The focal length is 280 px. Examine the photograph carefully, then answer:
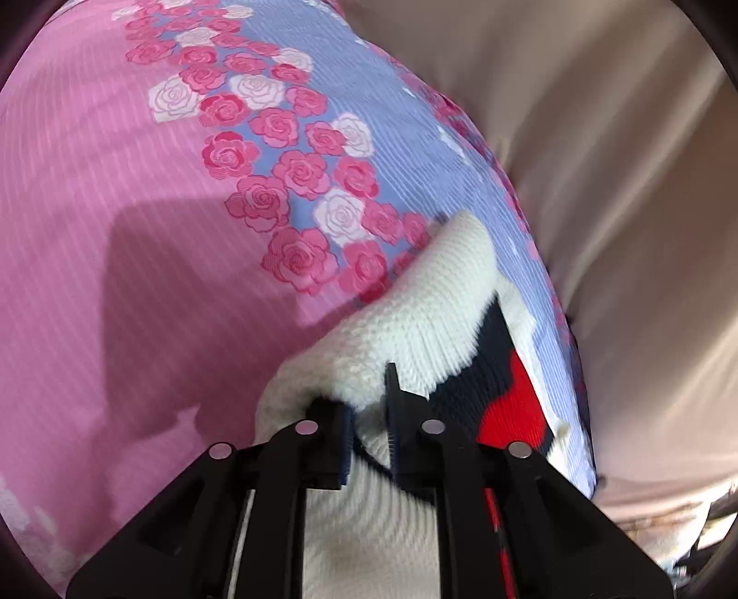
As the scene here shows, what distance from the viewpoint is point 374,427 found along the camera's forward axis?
0.328ft

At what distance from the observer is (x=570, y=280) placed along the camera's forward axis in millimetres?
328

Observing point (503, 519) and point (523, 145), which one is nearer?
point (503, 519)

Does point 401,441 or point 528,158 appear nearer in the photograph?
point 401,441

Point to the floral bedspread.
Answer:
(138, 207)

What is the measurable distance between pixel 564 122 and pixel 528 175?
93 mm

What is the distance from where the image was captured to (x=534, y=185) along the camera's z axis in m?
0.29

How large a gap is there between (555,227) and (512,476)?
0.35m

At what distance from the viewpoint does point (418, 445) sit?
75 millimetres

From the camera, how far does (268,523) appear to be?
0.04m

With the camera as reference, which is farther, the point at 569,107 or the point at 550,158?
the point at 550,158

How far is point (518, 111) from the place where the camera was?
0.23m

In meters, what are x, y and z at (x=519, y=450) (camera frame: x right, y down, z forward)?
(0.045, 0.044, 0.067)

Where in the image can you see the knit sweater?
[415,295]

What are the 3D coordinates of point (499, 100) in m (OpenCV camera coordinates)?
(0.151, -0.233, 0.239)

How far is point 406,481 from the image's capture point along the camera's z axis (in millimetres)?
67

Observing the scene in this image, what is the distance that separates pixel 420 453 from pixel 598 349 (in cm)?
44.4

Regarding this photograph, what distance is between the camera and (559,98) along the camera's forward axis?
18.6cm

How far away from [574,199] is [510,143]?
0.10 metres
